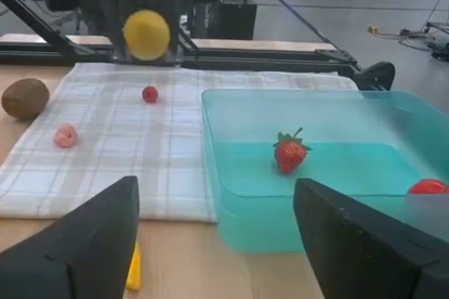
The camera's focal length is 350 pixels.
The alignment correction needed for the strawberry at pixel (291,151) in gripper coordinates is 108 mm to the right and 84 mm down.
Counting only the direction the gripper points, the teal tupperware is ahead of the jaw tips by 320 mm.
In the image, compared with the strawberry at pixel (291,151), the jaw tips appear lower.
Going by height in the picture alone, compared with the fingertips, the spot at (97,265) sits lower.
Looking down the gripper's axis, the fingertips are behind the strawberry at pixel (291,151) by 253 mm.
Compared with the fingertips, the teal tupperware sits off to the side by 248 mm to the right.
